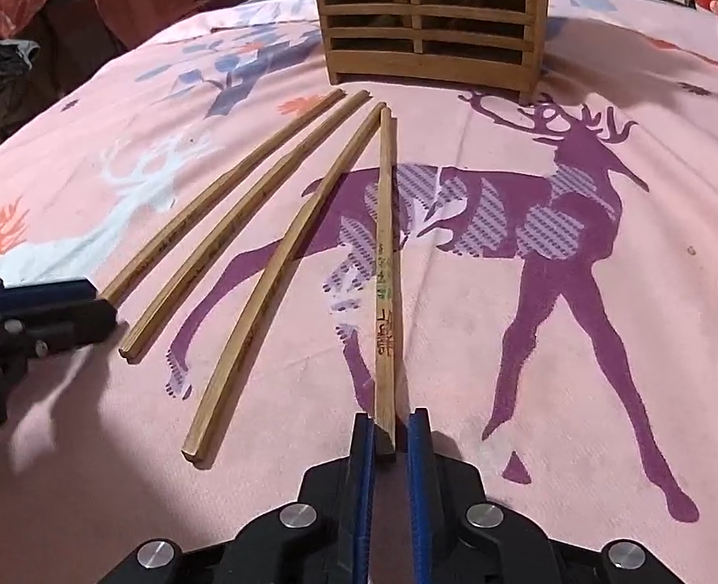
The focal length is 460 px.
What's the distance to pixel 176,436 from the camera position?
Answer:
About 5.2 in
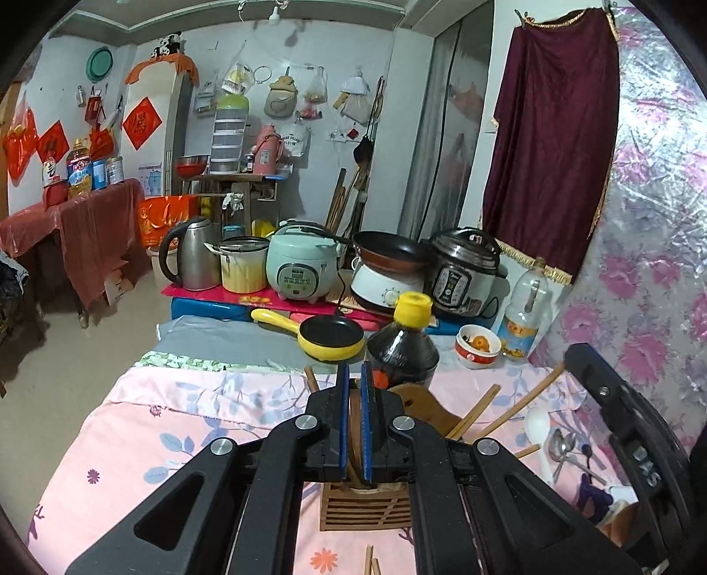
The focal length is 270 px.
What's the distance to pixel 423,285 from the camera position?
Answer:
About 32.7 in
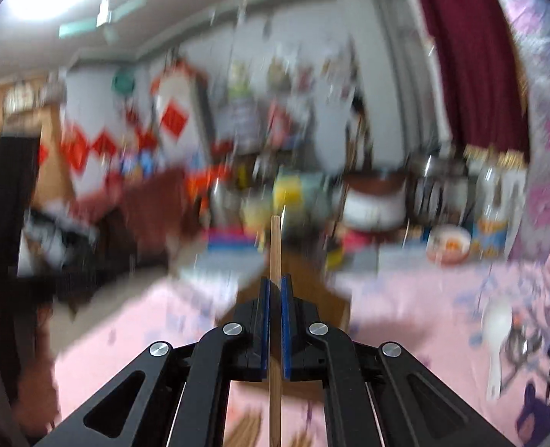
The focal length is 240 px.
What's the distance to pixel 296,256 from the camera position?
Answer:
About 10.1 in
